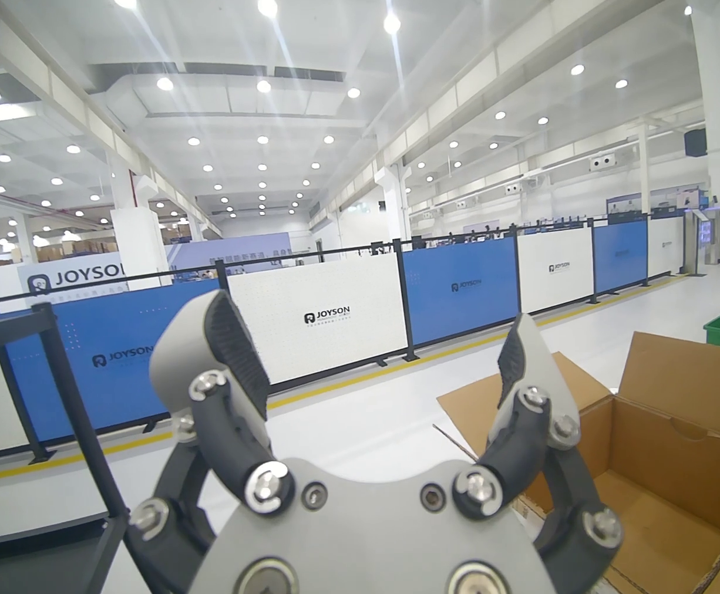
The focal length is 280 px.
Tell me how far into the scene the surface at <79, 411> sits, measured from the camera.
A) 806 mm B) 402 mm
B

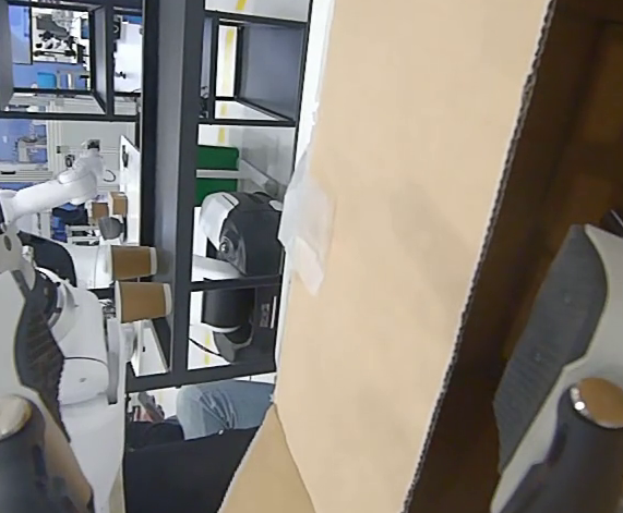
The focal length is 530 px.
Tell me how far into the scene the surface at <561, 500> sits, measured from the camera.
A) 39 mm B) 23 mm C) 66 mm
C

